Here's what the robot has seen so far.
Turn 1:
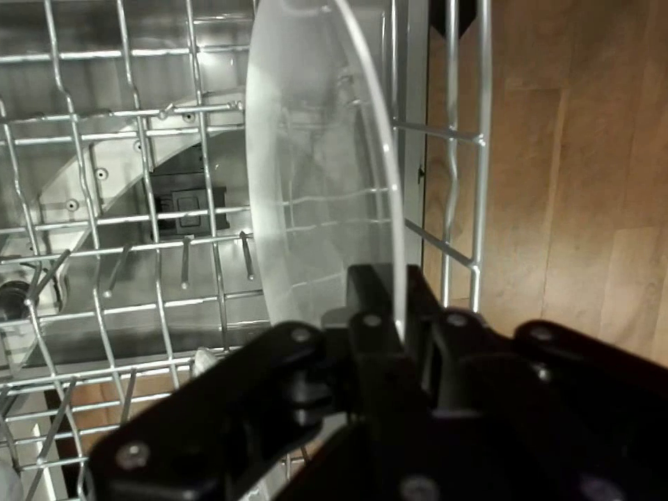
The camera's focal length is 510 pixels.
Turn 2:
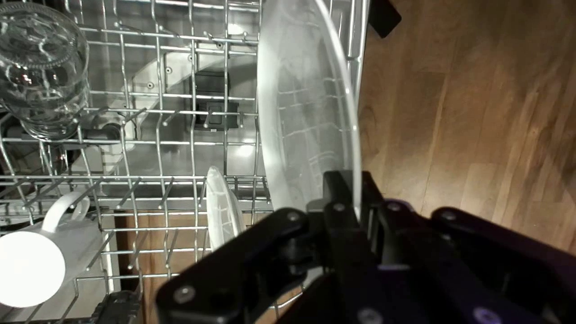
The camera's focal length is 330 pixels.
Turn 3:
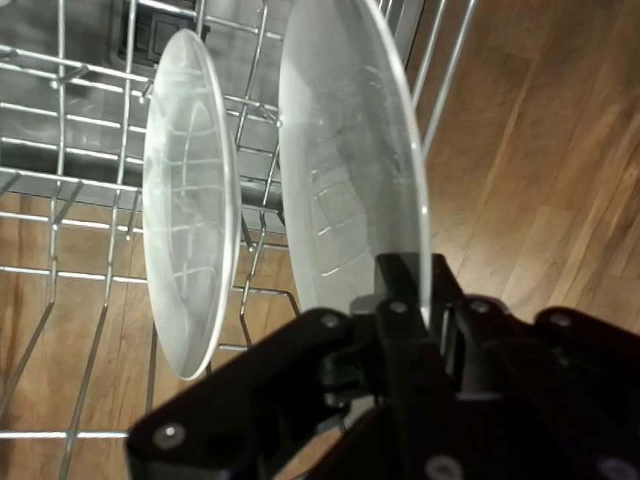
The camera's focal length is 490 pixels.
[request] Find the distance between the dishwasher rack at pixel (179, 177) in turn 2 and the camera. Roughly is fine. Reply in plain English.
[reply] Depth: 43 cm.
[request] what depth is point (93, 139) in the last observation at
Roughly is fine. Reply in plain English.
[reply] I'd estimate 74 cm.
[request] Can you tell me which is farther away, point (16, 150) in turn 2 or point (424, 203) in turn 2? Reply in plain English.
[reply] Probably point (424, 203) in turn 2.
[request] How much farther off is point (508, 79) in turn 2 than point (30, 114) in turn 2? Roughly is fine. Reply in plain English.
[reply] About 82 cm.
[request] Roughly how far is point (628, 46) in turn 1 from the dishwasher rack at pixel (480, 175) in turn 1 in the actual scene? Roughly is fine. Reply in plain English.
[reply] Approximately 101 cm.
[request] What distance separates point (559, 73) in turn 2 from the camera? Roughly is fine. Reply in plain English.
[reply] Close to 114 cm.
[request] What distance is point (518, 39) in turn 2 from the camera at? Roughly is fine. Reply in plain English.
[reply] It's roughly 108 cm from the lens.
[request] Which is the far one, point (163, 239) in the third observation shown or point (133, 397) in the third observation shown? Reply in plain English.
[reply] Point (133, 397) in the third observation shown sits farther back.
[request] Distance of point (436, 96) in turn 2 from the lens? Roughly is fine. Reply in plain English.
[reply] Roughly 110 cm from the viewpoint.
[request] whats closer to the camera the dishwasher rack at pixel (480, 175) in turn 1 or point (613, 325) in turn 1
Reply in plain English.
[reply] The dishwasher rack at pixel (480, 175) in turn 1, it seems.
